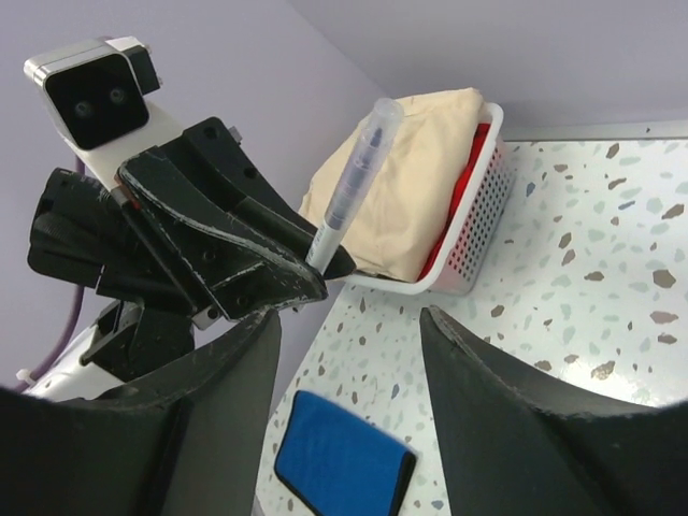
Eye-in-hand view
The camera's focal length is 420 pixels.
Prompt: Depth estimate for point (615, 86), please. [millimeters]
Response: Approx. 460 millimeters.

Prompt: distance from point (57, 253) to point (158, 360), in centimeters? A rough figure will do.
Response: Approx. 10 centimeters.

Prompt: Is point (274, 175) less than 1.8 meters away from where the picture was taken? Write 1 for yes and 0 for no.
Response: 1

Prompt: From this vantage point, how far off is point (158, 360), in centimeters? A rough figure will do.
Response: Approx. 31 centimeters.

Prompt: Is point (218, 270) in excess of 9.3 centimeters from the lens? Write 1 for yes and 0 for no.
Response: 1

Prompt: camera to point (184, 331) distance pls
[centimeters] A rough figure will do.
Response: Approx. 32 centimeters.

